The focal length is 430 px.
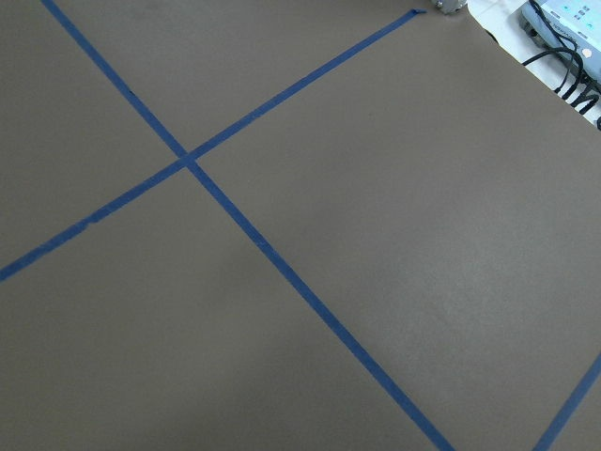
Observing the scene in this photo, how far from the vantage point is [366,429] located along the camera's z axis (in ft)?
1.128

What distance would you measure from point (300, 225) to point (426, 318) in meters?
0.141

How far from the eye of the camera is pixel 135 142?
40.9cm

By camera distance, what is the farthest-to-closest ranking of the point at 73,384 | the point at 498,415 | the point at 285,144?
the point at 285,144 > the point at 498,415 > the point at 73,384

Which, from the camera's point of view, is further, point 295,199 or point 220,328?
point 295,199

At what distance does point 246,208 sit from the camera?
401 mm

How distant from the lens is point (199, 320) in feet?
1.167

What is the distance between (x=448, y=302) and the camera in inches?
15.61

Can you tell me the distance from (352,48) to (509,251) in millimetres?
281

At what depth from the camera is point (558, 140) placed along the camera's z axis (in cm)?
49.4

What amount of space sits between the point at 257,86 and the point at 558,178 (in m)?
0.340

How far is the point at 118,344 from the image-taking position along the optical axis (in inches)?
13.36

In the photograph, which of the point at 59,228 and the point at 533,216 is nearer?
the point at 59,228

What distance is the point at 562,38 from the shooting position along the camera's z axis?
0.675m

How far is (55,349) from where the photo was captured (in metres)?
0.331

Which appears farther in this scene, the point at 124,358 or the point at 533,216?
the point at 533,216

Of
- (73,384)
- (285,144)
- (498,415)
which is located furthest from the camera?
(285,144)

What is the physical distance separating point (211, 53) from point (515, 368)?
0.429 m

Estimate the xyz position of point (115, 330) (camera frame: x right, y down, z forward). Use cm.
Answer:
(-14.7, 8.4, 34.3)

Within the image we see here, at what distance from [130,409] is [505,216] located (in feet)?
1.261

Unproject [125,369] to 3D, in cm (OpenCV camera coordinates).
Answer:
(-13.5, 11.2, 33.3)

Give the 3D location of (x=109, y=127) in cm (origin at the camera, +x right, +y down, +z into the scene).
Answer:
(-18.2, -9.2, 41.1)

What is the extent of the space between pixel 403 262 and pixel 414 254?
0.049 feet
